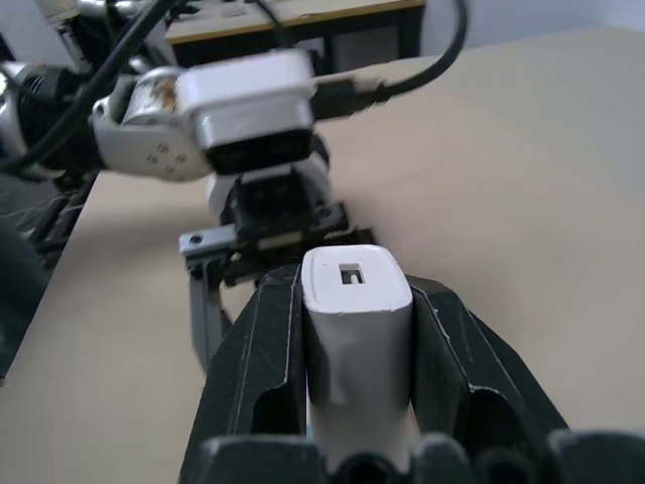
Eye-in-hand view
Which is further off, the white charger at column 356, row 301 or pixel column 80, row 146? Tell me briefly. Looks like pixel column 80, row 146.
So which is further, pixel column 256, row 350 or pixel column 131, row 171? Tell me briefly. Pixel column 131, row 171, by depth.
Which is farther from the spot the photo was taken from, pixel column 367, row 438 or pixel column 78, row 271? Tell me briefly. Pixel column 78, row 271 is deeper.
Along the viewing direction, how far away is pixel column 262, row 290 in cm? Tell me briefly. It's about 7.7 cm away.
